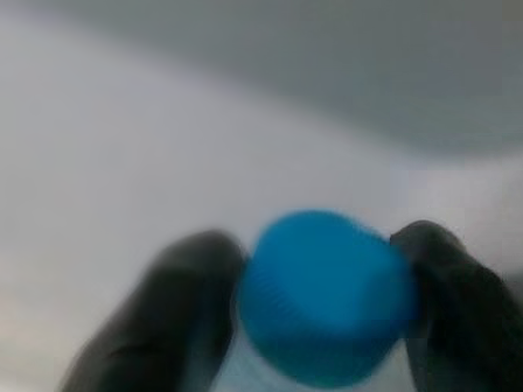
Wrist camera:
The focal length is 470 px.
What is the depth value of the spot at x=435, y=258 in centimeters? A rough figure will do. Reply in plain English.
It's about 8 cm away.
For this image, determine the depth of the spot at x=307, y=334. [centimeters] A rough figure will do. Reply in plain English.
Depth: 8 cm.
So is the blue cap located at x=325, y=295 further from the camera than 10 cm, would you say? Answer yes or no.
No.
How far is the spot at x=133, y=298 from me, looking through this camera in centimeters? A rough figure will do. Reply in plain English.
Estimated at 8 cm.
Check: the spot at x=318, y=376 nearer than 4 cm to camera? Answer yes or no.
No.
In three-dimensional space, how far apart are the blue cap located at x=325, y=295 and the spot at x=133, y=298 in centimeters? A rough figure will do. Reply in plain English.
Just about 3 cm.
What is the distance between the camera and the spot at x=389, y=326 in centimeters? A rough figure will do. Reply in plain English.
Roughly 8 cm.
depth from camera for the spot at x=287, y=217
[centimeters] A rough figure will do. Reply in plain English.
About 9 cm.
